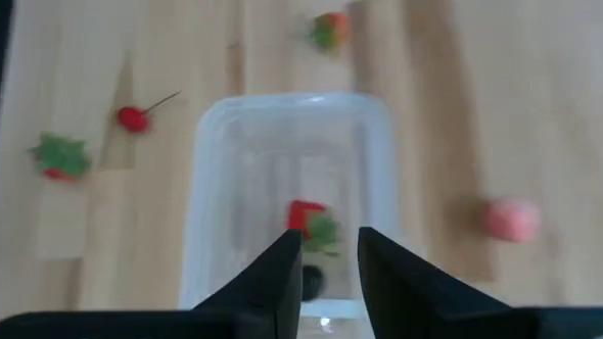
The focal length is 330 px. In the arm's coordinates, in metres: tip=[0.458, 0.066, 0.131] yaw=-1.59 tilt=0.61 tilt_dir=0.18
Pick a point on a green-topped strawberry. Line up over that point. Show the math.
Green-topped strawberry: at (58, 154)
Where the gripper would land: (342, 255)
Error right in the picture ≈ -0.219 m
Error up in the picture ≈ 0.076 m
Picture right, in the arm's axes = (cos(yaw), sin(yaw)) = (cos(-1.59), sin(-1.59)) = (-0.019, -1.000)
Picture up, in the arm's axes = (-sin(yaw), cos(yaw)) = (1.000, -0.019)
Move = error right × picture right + error up × picture up = -0.219 × (-0.019, -1.000) + 0.076 × (1.000, -0.019) = (0.080, 0.218) m
New position = tip + move = (0.458, 0.066) + (0.080, 0.218) = (0.538, 0.284) m
Distance to move = √(0.080² + 0.218²) = 0.232 m
Already lined up (within 0.02 m)? 0.232 ≥ 0.02, so no
